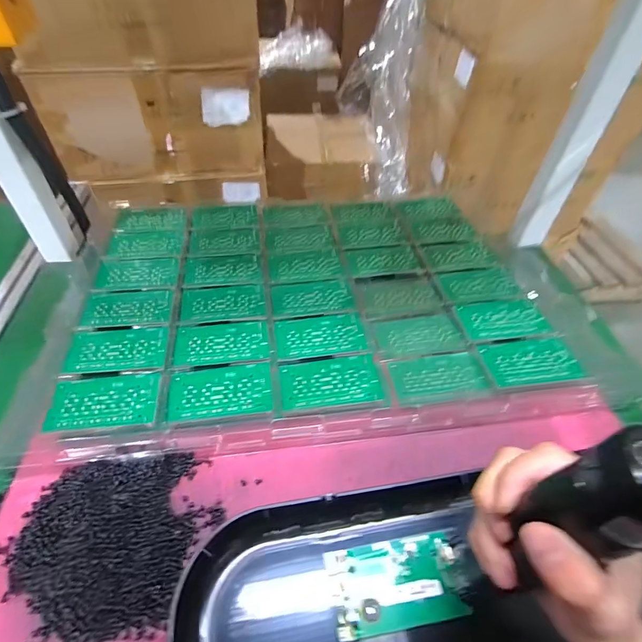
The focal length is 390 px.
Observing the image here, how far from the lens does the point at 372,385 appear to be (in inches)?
16.37

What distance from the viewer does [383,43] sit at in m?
1.31

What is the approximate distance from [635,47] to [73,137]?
41.84 inches

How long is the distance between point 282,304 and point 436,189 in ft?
3.22

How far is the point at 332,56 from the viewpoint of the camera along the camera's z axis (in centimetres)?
199.0

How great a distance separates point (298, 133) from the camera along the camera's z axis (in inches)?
72.91

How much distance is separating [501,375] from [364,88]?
1.31 m

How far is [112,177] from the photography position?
1.01 m

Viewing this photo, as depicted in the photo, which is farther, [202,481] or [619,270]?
[619,270]

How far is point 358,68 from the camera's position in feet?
4.48

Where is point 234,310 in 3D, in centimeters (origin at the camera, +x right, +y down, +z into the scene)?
(-11.2, -1.3, 49.6)

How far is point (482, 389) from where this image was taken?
0.42 m

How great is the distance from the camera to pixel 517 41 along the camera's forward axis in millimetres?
976

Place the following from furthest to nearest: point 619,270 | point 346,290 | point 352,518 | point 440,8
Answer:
1. point 619,270
2. point 440,8
3. point 346,290
4. point 352,518

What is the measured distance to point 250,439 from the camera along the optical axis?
0.39 metres

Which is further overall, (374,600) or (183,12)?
(183,12)

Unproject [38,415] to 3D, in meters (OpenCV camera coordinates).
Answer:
(-0.296, 0.099, 0.394)

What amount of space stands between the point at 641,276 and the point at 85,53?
199.0 cm

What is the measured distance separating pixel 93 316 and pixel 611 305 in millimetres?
1990

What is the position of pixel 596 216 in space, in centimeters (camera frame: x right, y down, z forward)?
(133.1, -50.7, 194.8)

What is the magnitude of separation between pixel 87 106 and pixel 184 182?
0.865ft

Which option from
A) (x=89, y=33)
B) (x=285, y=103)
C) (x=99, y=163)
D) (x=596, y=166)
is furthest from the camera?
(x=285, y=103)
